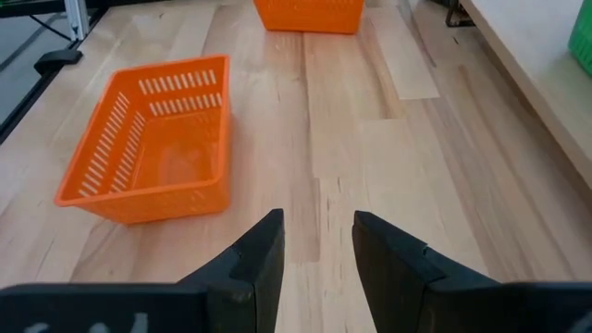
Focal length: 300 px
In the image, the sideways direction toward the green basket located at (x=580, y=41) for the gripper is right.
Taking the green basket located at (x=580, y=41) as reference, the orange basket located at (x=146, y=174) appears on the left side in the photo.
In image terms, the vertical direction the orange basket located at (x=146, y=174) must move to reach the green basket located at (x=580, y=41) is up.
